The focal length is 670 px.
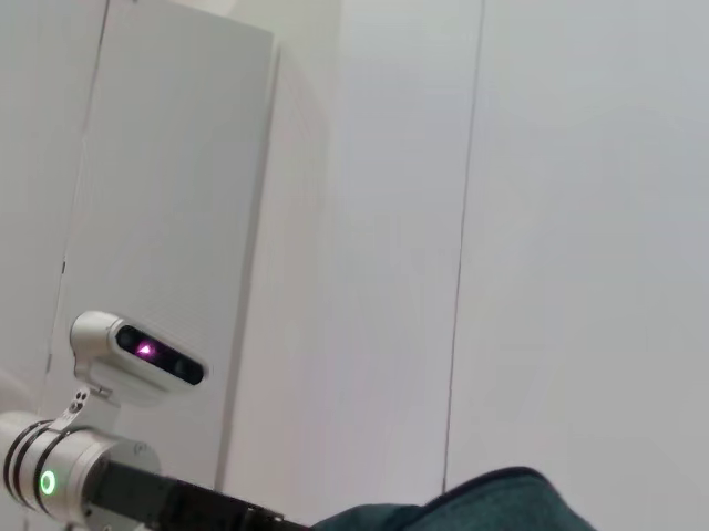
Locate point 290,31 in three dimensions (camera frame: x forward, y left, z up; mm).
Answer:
(1373, 144, 482)

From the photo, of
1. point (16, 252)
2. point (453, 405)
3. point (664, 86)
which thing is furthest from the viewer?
point (16, 252)

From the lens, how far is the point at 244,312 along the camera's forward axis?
1383mm

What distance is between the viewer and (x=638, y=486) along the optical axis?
50.3 centimetres

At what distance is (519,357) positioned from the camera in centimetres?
63.0

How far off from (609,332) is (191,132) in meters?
1.060

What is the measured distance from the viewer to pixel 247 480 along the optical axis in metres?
1.233

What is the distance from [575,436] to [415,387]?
0.785 ft

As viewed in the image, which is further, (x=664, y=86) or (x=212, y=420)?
(x=212, y=420)

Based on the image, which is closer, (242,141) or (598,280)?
(598,280)

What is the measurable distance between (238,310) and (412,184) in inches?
26.74

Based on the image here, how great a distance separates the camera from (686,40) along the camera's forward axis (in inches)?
20.33

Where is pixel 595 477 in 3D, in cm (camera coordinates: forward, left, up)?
(53.8, -18.6, -16.7)

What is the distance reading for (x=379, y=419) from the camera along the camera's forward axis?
0.828 meters

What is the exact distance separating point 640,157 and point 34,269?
3.634ft

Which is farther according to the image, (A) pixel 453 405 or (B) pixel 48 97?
(B) pixel 48 97

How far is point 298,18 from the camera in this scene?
52.55 inches

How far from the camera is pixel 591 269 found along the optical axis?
56.8 cm

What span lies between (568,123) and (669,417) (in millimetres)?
272

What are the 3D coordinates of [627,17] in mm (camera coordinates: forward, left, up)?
(569, -223, 211)

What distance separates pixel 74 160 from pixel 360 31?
636 millimetres

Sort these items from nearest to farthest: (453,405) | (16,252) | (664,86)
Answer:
(664,86), (453,405), (16,252)

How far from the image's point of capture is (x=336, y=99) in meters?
1.056
